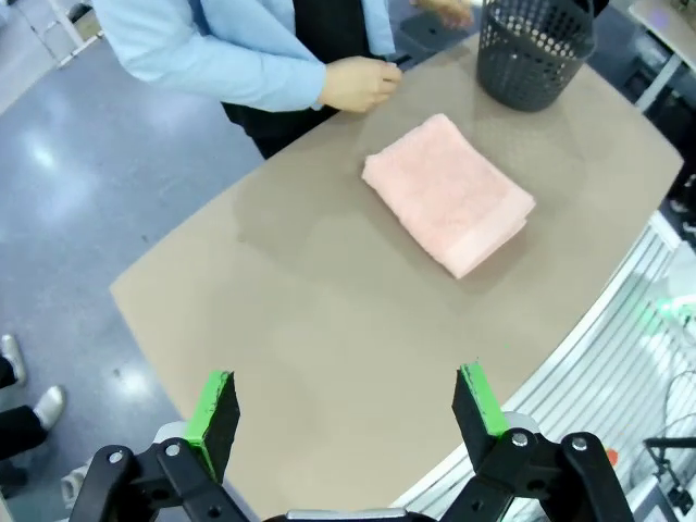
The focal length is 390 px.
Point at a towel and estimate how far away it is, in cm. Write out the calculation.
Position in the image: (448, 194)
Endpoints: (397, 141), (500, 245)
Size in pixels = sqrt((500 - 397)^2 + (245 - 141)^2) = 146 px
Physical size: about 24.4 cm
Depth = focal length * physical size / size in pixels = 390 * 24.4 / 146 = 65.2 cm
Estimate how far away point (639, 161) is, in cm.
70.3
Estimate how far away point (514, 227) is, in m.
0.606
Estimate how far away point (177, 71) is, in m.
0.452
